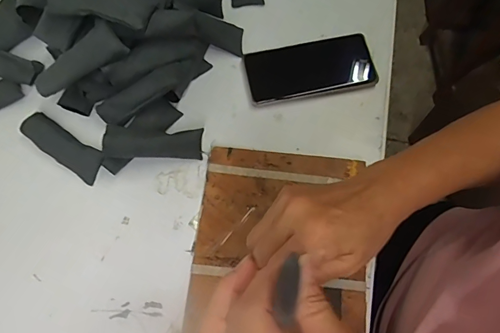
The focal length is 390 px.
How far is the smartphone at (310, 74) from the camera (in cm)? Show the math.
Edge pixels: (246, 80), (371, 58)
Actual size across the line of sight ≈ 15.8 cm
Size in pixels = sqrt((371 - 246)^2 + (80 - 58)^2) = 127 px
Distance from the camera = focal length * actual size / size in pixels = 390 * 15.8 / 127 = 48.5 cm
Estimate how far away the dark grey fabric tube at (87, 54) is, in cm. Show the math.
Edge pixels: (42, 96), (112, 29)
Actual size across the line of sight ≈ 10.3 cm
Size in pixels = sqrt((112 - 42)^2 + (96 - 29)^2) = 97 px
Distance from the camera = focal length * actual size / size in pixels = 390 * 10.3 / 97 = 41.4 cm
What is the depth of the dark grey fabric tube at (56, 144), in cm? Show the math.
Edge pixels: (26, 118), (98, 171)
Actual size across the line of sight ≈ 10.1 cm
Size in pixels = sqrt((98 - 26)^2 + (171 - 118)^2) = 89 px
Distance from the camera = focal length * actual size / size in pixels = 390 * 10.1 / 89 = 44.3 cm
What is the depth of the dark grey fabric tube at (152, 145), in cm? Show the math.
Edge pixels: (102, 142), (201, 145)
Actual size across the line of sight ≈ 10.8 cm
Size in pixels = sqrt((201 - 102)^2 + (145 - 142)^2) = 99 px
Distance from the camera = focal length * actual size / size in pixels = 390 * 10.8 / 99 = 42.5 cm
